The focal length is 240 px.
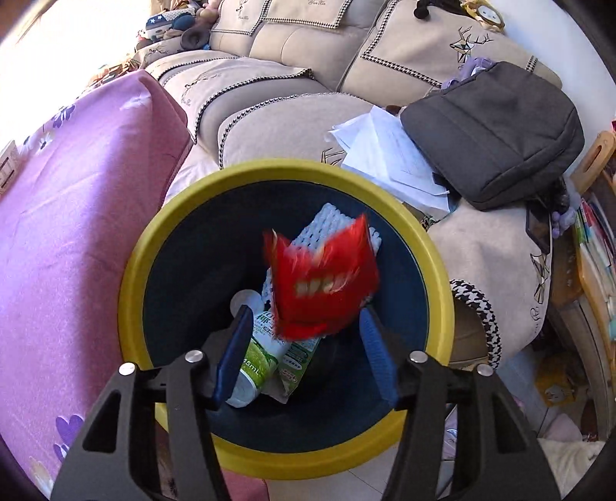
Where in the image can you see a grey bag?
[492,127]

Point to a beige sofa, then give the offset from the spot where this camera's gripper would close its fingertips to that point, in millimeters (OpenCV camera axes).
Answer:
(277, 96), offset (-99, -576, 561)

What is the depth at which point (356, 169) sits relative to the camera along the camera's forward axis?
0.36 m

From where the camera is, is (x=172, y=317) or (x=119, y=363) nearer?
(x=119, y=363)

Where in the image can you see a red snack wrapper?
(321, 285)

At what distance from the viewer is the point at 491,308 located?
0.21m

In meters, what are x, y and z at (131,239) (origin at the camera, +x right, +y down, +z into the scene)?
(-0.128, -0.009, 0.139)

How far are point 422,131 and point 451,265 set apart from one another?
30.2 cm

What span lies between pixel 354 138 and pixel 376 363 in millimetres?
410

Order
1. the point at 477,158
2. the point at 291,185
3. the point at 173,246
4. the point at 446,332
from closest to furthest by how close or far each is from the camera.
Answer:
the point at 446,332 < the point at 173,246 < the point at 291,185 < the point at 477,158

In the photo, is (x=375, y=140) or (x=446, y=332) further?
(x=375, y=140)

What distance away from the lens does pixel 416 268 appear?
16.9cm

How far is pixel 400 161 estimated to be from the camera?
1.299ft

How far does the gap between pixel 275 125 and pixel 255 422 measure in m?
0.61

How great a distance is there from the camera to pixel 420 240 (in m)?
0.17

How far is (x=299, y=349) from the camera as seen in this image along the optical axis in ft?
0.80

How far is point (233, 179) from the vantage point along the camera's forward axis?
18.3 centimetres

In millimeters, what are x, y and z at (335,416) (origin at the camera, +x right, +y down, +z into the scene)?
(23, 126, 149)

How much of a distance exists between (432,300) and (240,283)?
0.21 m

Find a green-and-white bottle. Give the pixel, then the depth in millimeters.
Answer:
(254,364), 166 millimeters

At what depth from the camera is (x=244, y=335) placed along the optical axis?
0.10m
